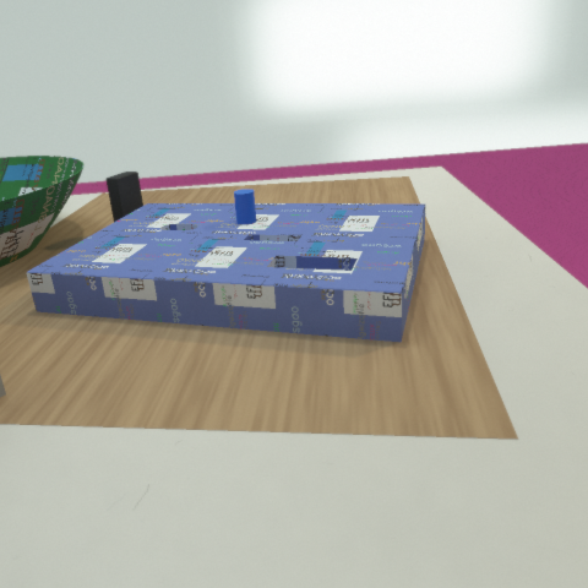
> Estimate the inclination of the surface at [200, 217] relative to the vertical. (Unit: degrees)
90 degrees.
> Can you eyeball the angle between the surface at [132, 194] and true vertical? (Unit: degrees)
0 degrees.
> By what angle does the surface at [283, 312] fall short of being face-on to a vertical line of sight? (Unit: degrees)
90 degrees.
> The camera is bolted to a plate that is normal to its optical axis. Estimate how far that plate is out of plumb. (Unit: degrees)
24 degrees.
